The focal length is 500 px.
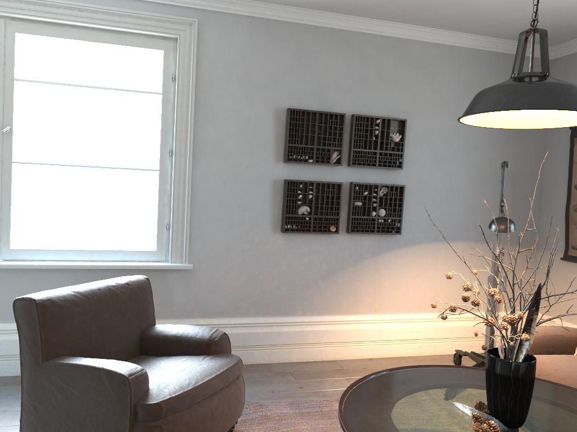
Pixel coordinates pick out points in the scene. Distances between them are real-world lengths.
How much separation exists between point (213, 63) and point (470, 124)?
86.9 inches

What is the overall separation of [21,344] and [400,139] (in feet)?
10.1

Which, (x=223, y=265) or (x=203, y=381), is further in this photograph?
(x=223, y=265)

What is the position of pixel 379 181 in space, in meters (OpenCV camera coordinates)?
(0.75, -0.26, 4.12)

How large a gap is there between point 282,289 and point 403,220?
1178mm

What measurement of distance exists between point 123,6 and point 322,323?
2788mm

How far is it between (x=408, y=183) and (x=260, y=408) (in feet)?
7.19

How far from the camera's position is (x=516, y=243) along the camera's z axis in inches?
178

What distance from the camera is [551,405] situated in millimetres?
2143

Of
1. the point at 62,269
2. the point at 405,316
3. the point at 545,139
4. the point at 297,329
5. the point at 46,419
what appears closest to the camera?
the point at 46,419

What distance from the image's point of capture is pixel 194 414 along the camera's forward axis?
224 cm

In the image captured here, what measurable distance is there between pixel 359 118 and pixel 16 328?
292cm

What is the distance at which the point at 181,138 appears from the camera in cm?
364

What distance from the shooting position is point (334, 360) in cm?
404

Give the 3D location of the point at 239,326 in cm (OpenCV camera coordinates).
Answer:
(-38, 87, 383)

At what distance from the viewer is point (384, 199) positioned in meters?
4.05

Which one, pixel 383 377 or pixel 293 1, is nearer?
pixel 383 377

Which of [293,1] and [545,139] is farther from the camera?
[545,139]

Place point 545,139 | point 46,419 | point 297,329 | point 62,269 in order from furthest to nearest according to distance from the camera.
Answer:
point 545,139
point 297,329
point 62,269
point 46,419

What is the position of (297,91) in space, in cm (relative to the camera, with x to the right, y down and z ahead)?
(7, -94, 388)

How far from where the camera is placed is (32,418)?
2352 mm

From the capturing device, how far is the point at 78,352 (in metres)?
2.48

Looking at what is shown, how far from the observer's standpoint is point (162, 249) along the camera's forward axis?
371cm
